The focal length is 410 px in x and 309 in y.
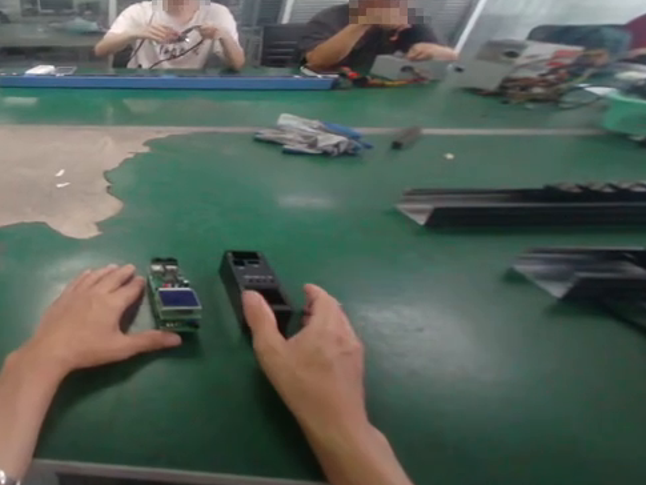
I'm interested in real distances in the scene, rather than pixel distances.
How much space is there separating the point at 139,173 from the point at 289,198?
0.26 meters

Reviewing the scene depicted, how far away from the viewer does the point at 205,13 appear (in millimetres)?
1518

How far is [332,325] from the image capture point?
0.43 metres

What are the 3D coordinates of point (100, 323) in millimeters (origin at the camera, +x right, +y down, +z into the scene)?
(-181, 106, 363)

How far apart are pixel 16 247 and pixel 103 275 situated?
0.14m

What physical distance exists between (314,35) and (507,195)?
1471mm

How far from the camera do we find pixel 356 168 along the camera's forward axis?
966 millimetres

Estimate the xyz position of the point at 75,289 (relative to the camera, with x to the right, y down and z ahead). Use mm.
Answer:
(-230, 78, 398)

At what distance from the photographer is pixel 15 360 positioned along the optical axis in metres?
0.31

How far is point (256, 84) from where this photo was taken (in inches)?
55.87

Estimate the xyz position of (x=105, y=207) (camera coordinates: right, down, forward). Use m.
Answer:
(-0.298, -0.051, 0.592)

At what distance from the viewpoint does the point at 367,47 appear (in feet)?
6.24

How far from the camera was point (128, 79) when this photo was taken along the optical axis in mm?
1234

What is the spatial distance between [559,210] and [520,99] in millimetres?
954

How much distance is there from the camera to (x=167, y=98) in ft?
4.77

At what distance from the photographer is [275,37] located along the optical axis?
7.276 ft
